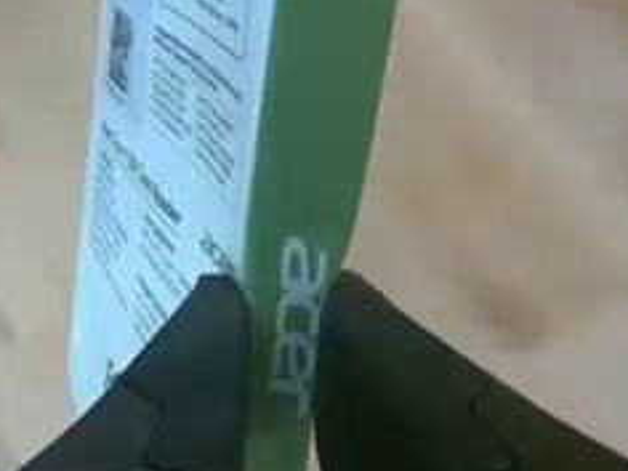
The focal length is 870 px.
ok so the spot at (432, 248) and the spot at (312, 395), which one is further away from the camera in this shot the spot at (432, 248)
In this photo, does the spot at (216, 349) lie less than 5.6 centimeters from the point the shot was taken from? Return a boolean. false
Please report the distance between the lens and the spot at (549, 195). 22.8 centimeters
Estimate how far from the lens the spot at (522, 224) is. 22.9 centimeters
What's the distance between the spot at (549, 195) and the spot at (216, 349)? 16.2 centimeters
What's the distance from my viewpoint to the spot at (538, 325)? 22.7 centimeters
